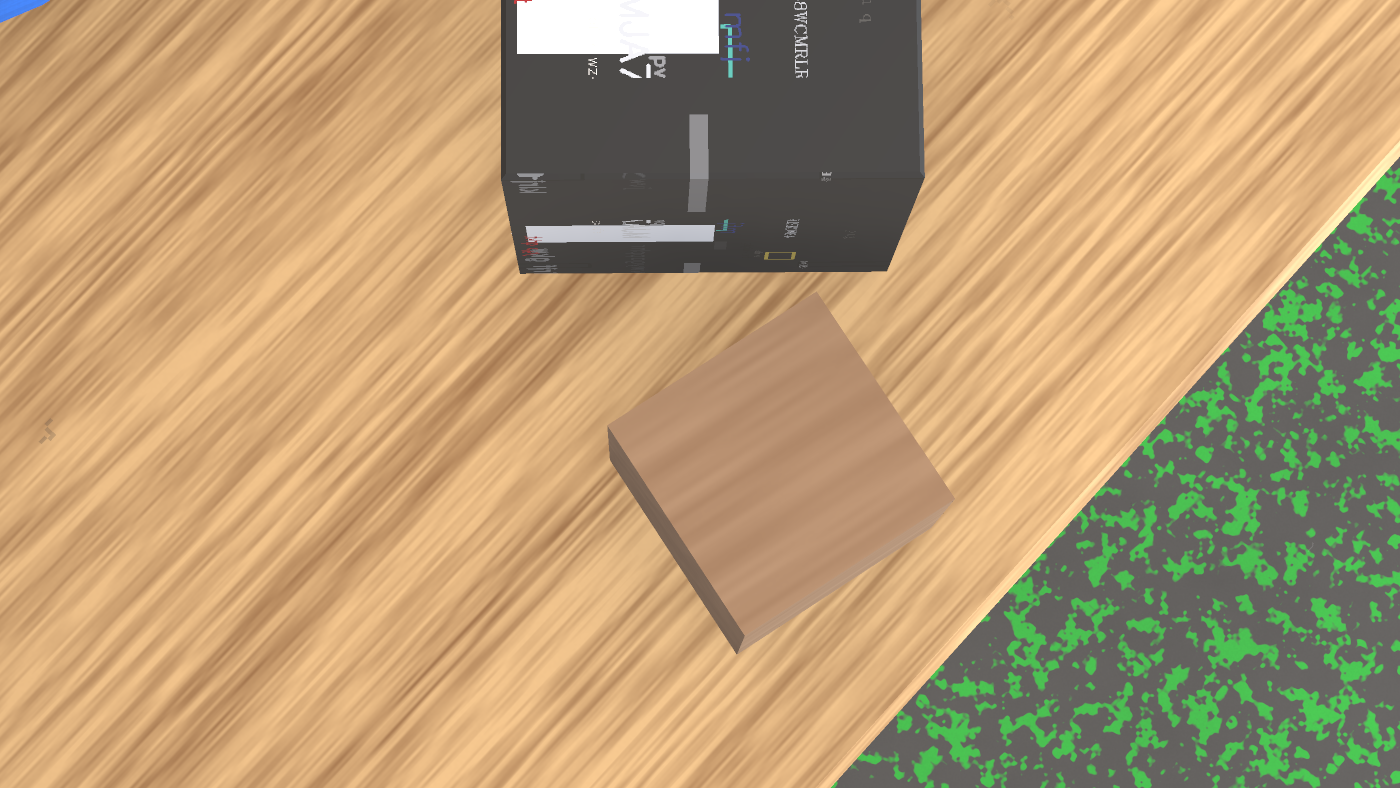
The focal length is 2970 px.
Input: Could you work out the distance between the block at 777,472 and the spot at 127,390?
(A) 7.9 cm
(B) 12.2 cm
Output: B
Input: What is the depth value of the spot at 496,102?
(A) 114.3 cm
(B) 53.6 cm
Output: B
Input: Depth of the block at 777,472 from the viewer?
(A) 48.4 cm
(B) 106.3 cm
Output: A
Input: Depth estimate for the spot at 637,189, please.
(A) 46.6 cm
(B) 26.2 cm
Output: A
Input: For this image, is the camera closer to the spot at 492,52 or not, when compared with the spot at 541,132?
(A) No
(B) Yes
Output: A
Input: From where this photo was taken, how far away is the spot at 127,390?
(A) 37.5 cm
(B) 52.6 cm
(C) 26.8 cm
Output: B
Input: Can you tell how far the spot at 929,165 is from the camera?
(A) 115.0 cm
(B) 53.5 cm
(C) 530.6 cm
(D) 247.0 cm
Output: B
